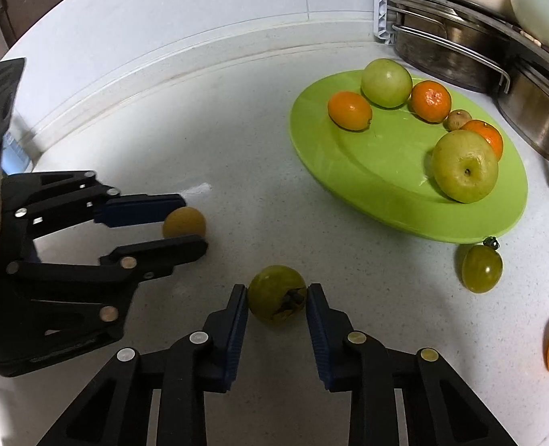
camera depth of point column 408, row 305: 11.8 cm
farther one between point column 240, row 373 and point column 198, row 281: Point column 198, row 281
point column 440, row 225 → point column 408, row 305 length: 5.0 cm
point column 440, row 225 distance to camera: 12.2 cm
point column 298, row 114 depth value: 19.1 cm
